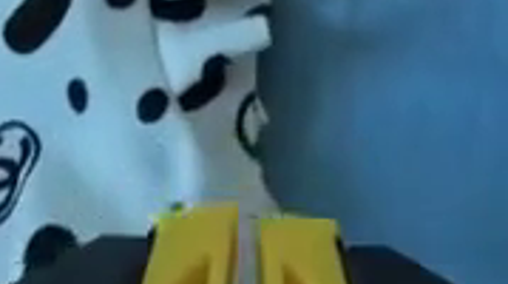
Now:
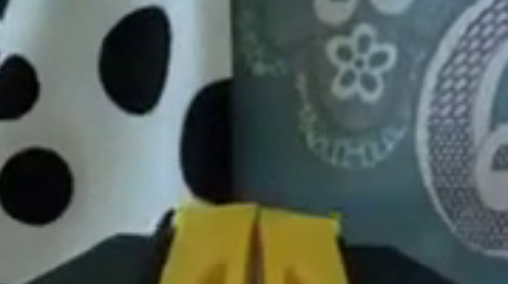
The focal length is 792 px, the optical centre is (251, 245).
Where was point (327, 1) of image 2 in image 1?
out of view
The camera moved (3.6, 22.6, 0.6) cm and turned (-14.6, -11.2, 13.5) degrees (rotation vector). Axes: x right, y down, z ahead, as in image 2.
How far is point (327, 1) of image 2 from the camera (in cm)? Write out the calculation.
Match in image 1: out of view, so can't triangulate
Estimated depth ≈ 23.0 cm
